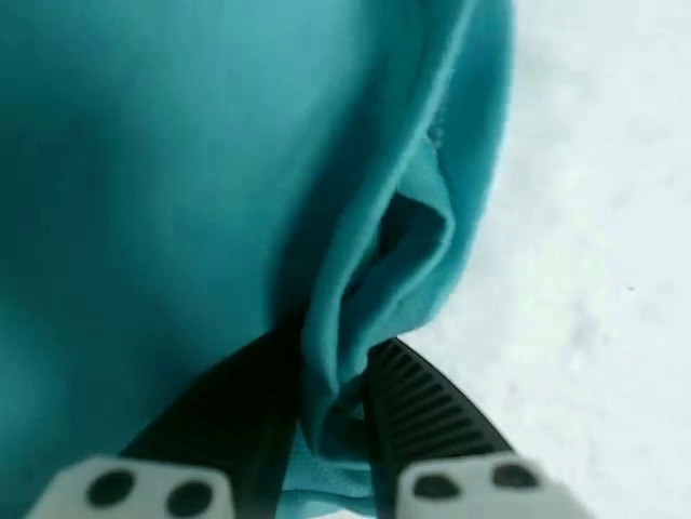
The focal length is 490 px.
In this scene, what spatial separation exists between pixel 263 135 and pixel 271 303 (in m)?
0.042

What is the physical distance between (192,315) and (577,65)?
0.104 m

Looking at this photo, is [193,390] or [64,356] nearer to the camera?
[193,390]

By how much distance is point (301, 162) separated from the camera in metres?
0.110

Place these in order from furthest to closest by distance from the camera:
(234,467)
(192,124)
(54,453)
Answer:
1. (54,453)
2. (192,124)
3. (234,467)

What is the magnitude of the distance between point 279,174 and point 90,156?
3.9 cm

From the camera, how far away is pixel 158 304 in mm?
119

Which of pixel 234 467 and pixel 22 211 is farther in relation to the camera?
pixel 22 211

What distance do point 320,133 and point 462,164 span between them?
0.033 metres

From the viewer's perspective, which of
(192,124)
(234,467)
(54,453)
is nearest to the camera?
(234,467)

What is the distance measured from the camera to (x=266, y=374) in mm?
107

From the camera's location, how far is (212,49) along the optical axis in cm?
9.5

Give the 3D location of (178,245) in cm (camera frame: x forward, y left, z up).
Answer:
(11.4, 4.1, 0.3)

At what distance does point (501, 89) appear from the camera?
0.334 ft

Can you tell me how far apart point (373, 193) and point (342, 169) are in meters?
0.013

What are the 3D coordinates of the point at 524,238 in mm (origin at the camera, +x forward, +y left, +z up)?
(117, -40, 5)

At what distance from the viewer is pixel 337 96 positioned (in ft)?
0.342

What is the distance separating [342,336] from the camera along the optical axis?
11.4 cm

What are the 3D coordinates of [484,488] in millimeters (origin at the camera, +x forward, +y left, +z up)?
(72, -19, -34)

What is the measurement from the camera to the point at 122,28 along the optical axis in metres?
0.091

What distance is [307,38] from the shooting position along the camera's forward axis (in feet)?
0.319

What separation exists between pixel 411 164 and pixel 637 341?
0.254 ft

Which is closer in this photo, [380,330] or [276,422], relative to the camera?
[276,422]
